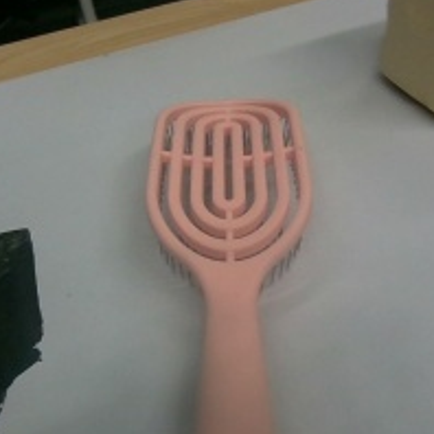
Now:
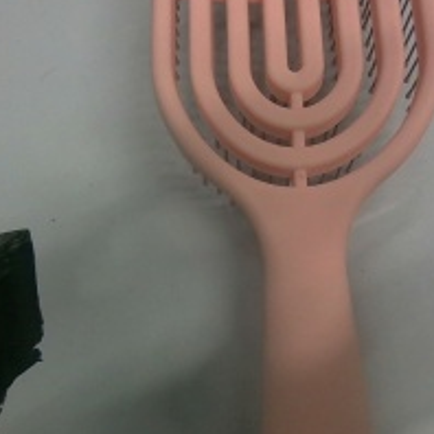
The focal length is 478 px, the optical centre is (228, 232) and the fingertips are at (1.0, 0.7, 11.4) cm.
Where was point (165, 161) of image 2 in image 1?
[148, 261]
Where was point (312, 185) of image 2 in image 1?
[237, 260]
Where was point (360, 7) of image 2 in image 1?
[267, 171]
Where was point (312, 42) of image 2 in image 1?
[239, 186]
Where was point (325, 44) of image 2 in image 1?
[248, 191]
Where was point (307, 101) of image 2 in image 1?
[235, 216]
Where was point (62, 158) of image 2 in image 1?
[79, 259]
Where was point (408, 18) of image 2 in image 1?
[292, 177]
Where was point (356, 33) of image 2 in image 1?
[263, 183]
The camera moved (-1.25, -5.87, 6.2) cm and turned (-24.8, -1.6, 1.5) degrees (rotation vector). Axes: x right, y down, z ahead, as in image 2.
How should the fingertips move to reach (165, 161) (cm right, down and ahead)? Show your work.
In image 1: (148, 261)
Lens distortion: small
Without the rotation = (148, 261) rotated by (24.8, 1.6, -1.5) degrees = (155, 48)
Shift in y = 48 − 161 = -113 px
Pixels from centre = 48 − 232 = -184 px
Depth = (focal length × move down − pixels from centre × move ahead) ÷ shift = (478 × (-5.87) − (-184) × 6.2) ÷ (-113) = (-2805.86 − (-1140.8)) ÷ (-113) = -1665.06 ÷ (-113) = 14.7 cm
Right of the camera = (x − centre x) × depth ÷ focal length = (165 − 228) × 14.7 ÷ 478 = -1.9 cm
Down from the camera = (y − centre y) × depth ÷ focal length = (161 − 232) × 14.7 ÷ 478 = -2.2 cm
Offset = (right, down, depth) − fingertips = (-1.9, -2.2, 14.7) − (1.0, 0.7, 11.4) = (-2.9, -2.9, 3.3) cm
Would closing now pinch that exact spot? no
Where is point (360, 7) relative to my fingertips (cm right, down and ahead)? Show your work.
In image 1: (267, 171)
Lens distortion: small
Without the rotation = (267, 171) rotated by (24.8, 1.6, -1.5) degrees = (284, -70)
Shift in y = -70 − 7 = -77 px
Pixels from centre = -70 − 232 = -302 px
Depth = (focal length × move down − pixels from centre × move ahead) ÷ shift = (478 × (-5.87) − (-302) × 6.2) ÷ (-77) = (-2805.86 − (-1872.4)) ÷ (-77) = -933.46 ÷ (-77) = 12.1 cm
Right of the camera = (x − centre x) × depth ÷ focal length = (360 − 228) × 12.1 ÷ 478 = 3.3 cm
Down from the camera = (y − centre y) × depth ÷ focal length = (7 − 232) × 12.1 ÷ 478 = -5.7 cm
Offset = (right, down, depth) − fingertips = (3.3, -5.7, 12.1) − (1.0, 0.7, 11.4) = (2.3, -6.4, 0.7) cm
Would closing now pinch that exact spot? no
